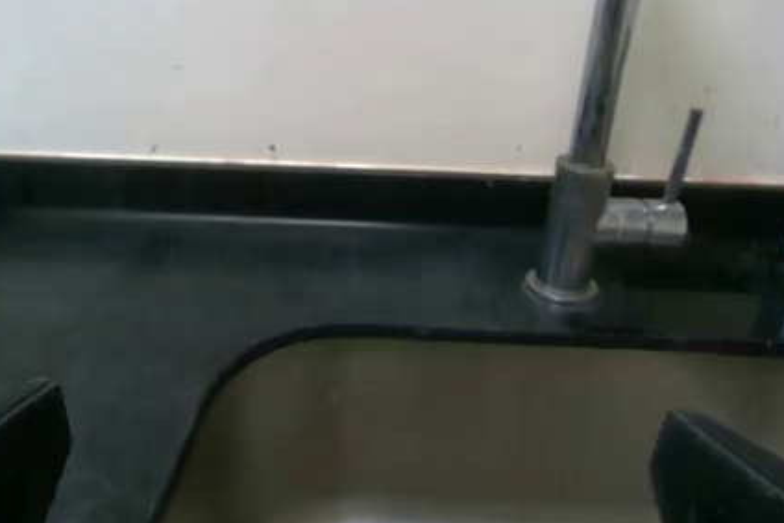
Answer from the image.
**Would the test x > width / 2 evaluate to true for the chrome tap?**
yes

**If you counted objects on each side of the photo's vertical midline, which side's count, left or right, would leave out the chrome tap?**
left

